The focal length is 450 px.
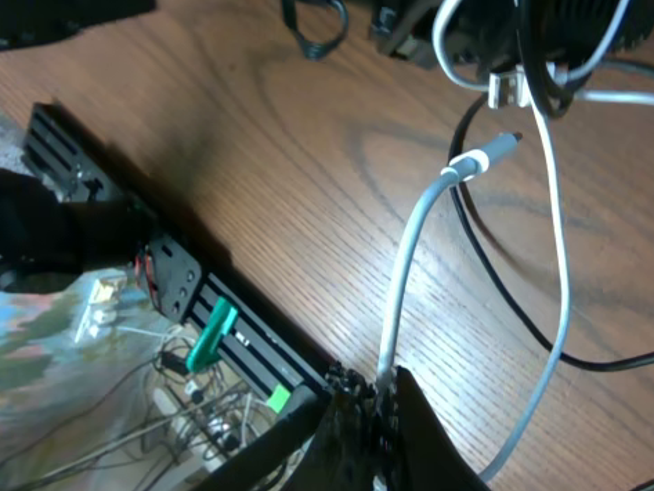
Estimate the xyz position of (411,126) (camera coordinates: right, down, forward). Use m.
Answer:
(0.061, -0.085, 0.317)

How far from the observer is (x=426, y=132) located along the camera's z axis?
0.31 metres

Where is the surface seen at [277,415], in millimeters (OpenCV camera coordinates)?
(-41, 144, 385)

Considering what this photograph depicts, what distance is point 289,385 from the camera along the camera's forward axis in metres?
0.38

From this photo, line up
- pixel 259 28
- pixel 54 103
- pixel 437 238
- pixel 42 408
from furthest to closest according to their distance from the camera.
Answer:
pixel 42 408, pixel 54 103, pixel 259 28, pixel 437 238

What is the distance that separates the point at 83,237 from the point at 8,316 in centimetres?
104.1

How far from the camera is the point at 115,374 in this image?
68.24 inches

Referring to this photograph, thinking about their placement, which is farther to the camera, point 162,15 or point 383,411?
point 162,15

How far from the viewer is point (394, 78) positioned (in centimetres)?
31.9

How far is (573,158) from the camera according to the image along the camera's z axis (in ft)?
0.86

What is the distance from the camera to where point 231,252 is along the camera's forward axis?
42.0 cm

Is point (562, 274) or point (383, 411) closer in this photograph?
point (383, 411)

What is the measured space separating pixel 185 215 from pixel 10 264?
0.503 feet

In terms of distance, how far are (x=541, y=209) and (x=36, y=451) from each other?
194.1 centimetres

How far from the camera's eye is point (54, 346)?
1409 millimetres

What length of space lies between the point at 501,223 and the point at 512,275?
0.118 ft

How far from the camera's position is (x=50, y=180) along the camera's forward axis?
0.51 m

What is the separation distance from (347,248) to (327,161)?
0.07m

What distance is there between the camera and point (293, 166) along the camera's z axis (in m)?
0.37

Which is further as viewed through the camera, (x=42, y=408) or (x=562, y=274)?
(x=42, y=408)

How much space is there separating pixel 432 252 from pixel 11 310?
125.9 centimetres

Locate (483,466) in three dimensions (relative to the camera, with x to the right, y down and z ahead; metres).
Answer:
(0.113, 0.160, 0.315)

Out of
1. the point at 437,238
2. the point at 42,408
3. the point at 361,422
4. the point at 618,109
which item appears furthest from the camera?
the point at 42,408
